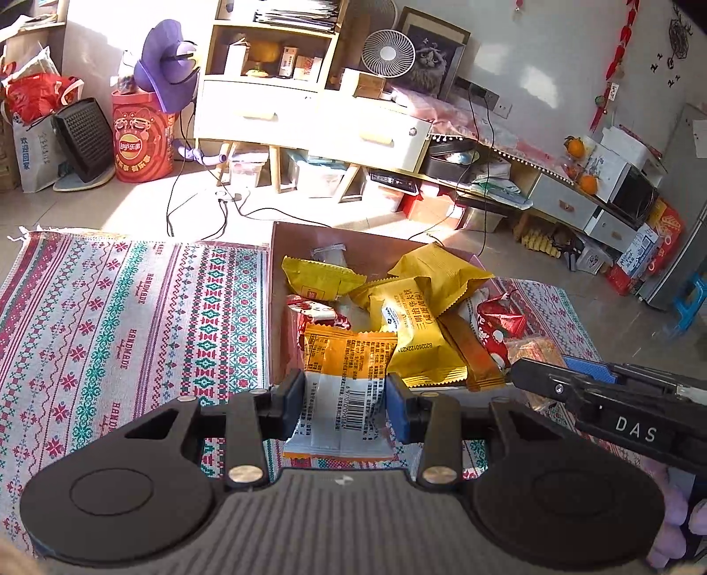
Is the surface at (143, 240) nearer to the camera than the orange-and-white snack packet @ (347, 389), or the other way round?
The orange-and-white snack packet @ (347, 389).

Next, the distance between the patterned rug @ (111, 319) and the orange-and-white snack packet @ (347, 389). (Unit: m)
0.223 m.

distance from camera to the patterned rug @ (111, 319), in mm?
234 mm.

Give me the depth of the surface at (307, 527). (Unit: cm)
4.6 cm.

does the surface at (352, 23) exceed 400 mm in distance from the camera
Yes.

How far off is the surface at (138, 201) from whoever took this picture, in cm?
90.7 cm.

